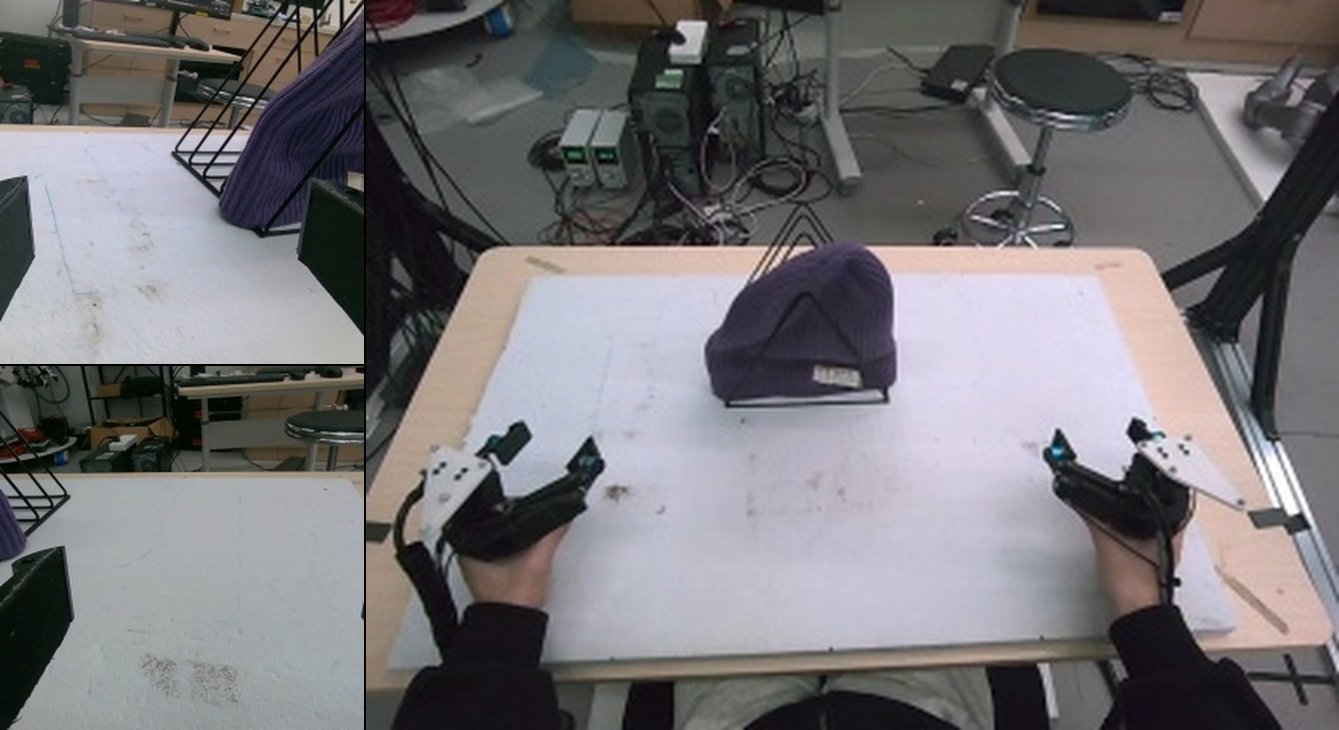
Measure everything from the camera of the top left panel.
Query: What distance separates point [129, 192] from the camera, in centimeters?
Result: approximately 30 centimeters
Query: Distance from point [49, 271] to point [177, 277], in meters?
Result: approximately 0.08 meters
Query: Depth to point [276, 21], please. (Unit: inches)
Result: approximately 110 inches
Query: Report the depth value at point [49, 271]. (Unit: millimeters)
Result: approximately 199 millimeters
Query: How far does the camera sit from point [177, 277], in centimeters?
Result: approximately 22 centimeters
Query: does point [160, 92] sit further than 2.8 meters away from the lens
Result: no
